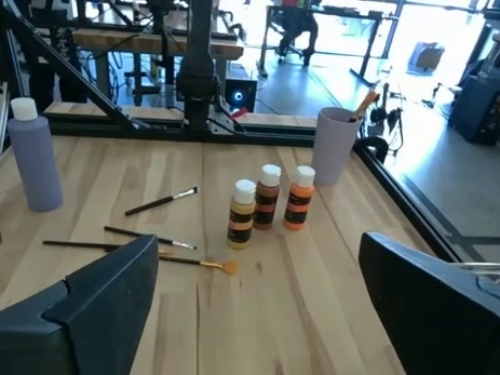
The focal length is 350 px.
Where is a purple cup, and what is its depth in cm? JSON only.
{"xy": [336, 131], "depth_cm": 60.6}
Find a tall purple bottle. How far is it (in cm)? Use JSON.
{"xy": [28, 125], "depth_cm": 45.4}
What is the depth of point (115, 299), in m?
0.074
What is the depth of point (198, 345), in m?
0.367
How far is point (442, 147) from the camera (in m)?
2.995
